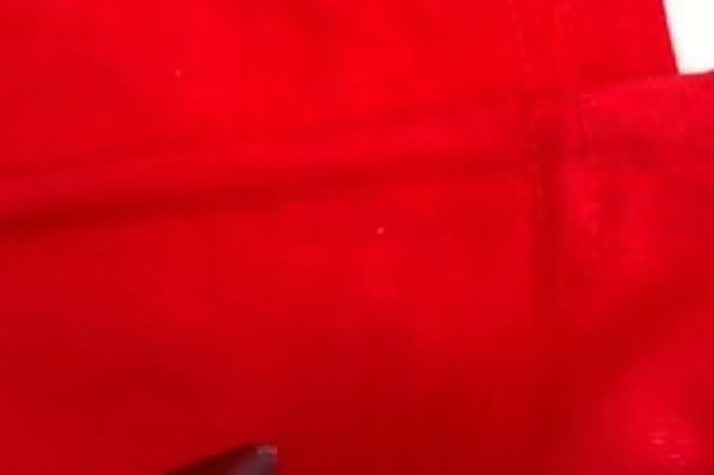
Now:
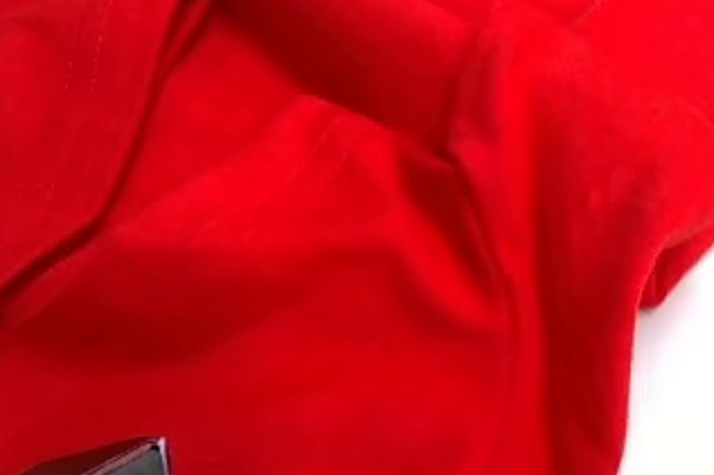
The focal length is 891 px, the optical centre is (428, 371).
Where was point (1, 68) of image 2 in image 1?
out of view
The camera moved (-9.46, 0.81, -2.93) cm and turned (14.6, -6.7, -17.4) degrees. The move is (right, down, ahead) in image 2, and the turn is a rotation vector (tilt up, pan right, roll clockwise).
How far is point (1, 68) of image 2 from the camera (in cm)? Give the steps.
In image 1: out of view, so can't triangulate
Depth ~ 19.8 cm
